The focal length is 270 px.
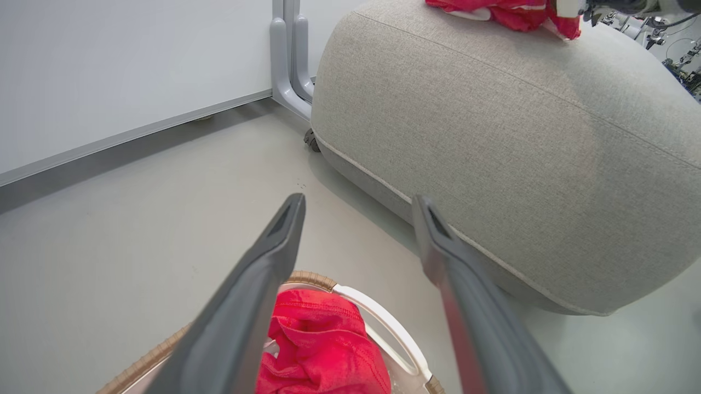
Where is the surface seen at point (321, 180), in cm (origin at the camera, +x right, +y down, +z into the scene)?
(-6.3, -1.7, 57.7)

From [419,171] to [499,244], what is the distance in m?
0.14

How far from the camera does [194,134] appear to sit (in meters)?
0.60

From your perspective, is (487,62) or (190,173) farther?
(190,173)

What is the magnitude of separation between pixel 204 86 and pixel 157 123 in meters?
0.11

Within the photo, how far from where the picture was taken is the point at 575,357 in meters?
0.41

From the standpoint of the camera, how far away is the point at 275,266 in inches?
2.99

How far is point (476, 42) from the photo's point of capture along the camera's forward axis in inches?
12.42

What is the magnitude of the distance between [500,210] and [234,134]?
574 millimetres

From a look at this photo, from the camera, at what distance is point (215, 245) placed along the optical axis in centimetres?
42.8

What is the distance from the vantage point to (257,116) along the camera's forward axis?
2.285 ft

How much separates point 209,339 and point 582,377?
1.873 ft

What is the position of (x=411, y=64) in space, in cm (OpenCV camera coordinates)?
(7.6, -15.7, 33.6)

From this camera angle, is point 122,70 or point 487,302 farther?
point 122,70

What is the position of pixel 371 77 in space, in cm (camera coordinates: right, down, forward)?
(2.8, -15.4, 36.7)

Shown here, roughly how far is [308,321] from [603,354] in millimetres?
516

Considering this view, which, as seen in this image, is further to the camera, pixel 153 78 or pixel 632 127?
pixel 153 78

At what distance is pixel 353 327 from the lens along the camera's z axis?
23.8 centimetres

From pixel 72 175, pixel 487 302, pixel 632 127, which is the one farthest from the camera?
pixel 72 175

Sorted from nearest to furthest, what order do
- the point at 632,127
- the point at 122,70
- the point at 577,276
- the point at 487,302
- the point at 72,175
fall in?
the point at 487,302, the point at 632,127, the point at 577,276, the point at 122,70, the point at 72,175

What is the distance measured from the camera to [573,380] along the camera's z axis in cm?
38.0

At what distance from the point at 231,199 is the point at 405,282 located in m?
0.35

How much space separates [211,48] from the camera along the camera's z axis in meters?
0.50
